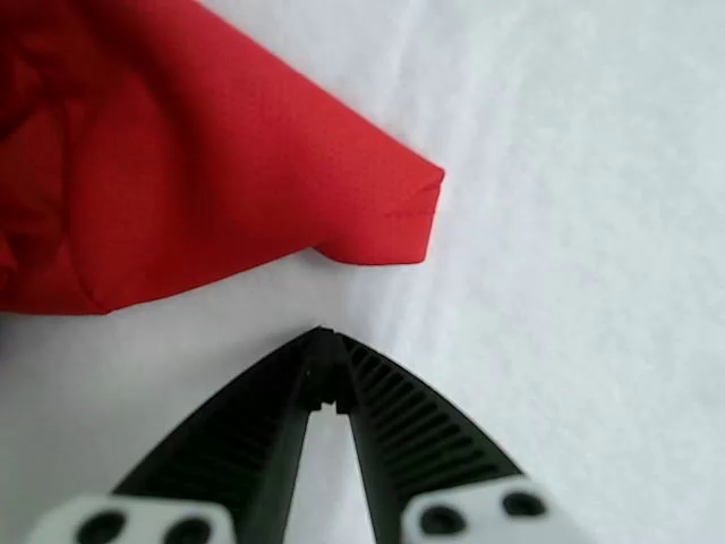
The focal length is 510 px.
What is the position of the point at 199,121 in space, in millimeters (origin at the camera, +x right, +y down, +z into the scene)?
(-35, -32, 109)

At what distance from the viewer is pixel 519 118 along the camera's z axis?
11.6 cm

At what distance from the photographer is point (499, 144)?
11.7 centimetres

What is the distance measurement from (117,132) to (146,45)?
21mm

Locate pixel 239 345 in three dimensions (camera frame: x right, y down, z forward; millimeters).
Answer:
(-32, 19, 133)

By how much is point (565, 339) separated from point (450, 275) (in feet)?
0.106

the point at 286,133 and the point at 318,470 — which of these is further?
the point at 318,470

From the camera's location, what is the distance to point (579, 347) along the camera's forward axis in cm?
12.5

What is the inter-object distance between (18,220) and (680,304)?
0.514ft

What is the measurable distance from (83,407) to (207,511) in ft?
0.300

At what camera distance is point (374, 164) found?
0.114 m

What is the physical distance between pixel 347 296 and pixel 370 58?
0.185 feet

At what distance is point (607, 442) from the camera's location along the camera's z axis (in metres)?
0.129

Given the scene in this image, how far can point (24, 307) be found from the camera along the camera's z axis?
0.125 meters

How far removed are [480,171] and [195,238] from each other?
0.069 m

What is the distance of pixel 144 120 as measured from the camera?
0.115 m

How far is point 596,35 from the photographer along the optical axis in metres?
0.111

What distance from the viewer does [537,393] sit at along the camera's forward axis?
12.9 cm

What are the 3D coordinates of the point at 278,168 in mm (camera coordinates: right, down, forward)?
(-18, -23, 112)
